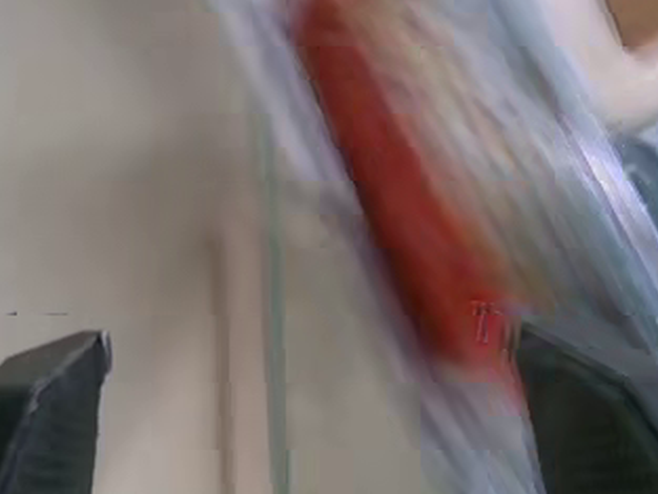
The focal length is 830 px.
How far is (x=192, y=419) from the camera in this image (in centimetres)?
21.0

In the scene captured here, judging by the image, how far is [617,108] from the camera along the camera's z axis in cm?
33.7

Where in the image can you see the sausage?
(402, 207)

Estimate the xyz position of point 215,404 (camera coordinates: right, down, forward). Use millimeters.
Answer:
(-30, 42, 216)

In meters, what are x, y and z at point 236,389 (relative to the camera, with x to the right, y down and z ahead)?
(-0.025, 0.039, 0.222)

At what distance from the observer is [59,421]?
0.079 meters

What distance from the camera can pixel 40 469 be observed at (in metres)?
0.073

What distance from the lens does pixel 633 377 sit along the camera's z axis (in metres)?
0.077

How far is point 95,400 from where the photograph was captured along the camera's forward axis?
3.74 inches

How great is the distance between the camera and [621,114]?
1.104 ft

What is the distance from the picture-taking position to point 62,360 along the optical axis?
0.084 meters
